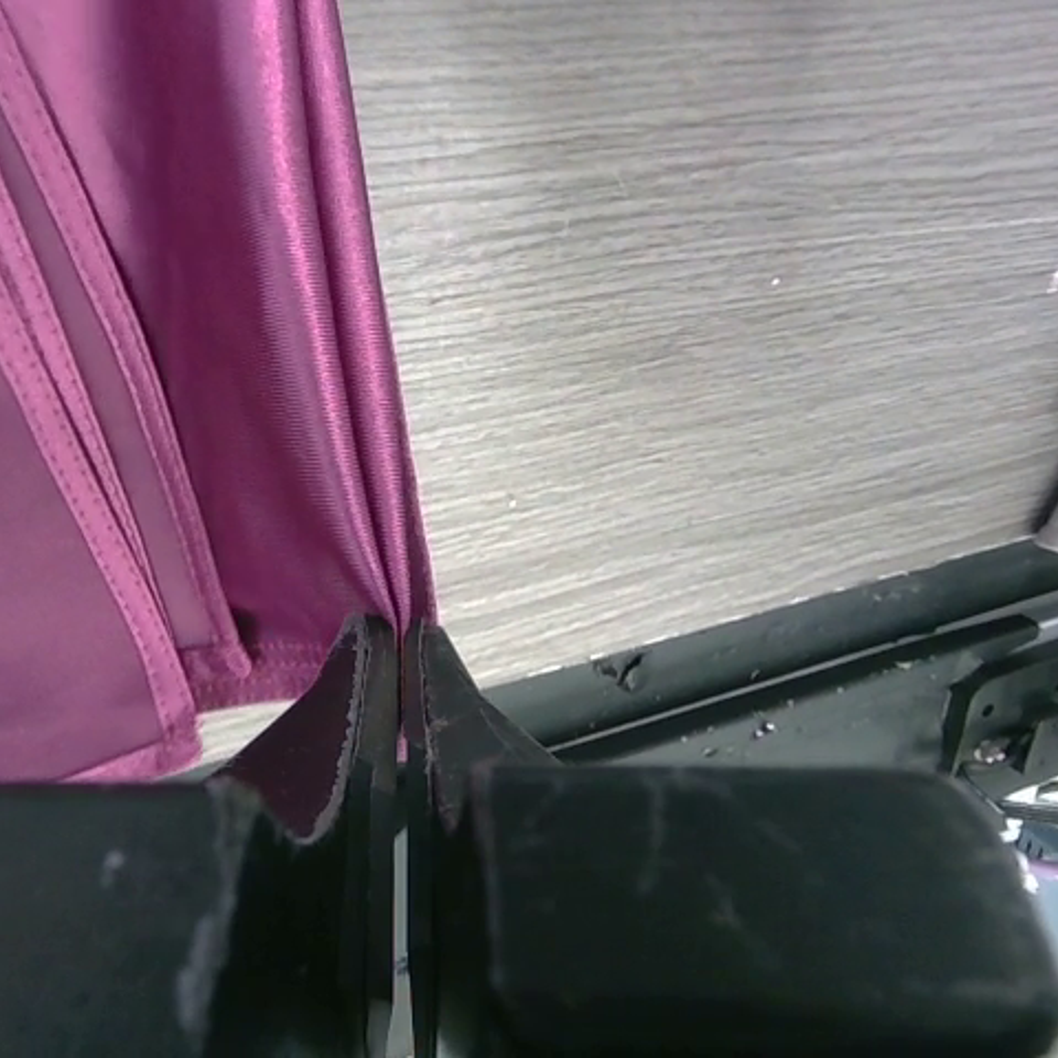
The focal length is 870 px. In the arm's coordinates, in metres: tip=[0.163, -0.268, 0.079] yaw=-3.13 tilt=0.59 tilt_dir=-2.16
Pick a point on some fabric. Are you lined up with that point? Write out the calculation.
Fabric: at (65, 479)
Spot straight below the gripper: (366, 597)
Error right in the image ≈ -0.051 m
Error up in the image ≈ 0.015 m
Image right, in the arm's axes = (cos(yaw), sin(yaw)) = (cos(-3.13), sin(-3.13)) = (-1.000, -0.012)
Image up, in the arm's axes = (-sin(yaw), cos(yaw)) = (0.012, -1.000)
Move = error right * image right + error up * image up = -0.051 * (-1.000, -0.012) + 0.015 * (0.012, -1.000) = (0.051, -0.014) m
New position = tip + move = (0.163, -0.268) + (0.051, -0.014) = (0.214, -0.282) m
Distance to move = sqrt(0.051^2 + (-0.014)^2) = 0.053 m
Lined up (within 0.02 m)? 0.053 >= 0.02, so no
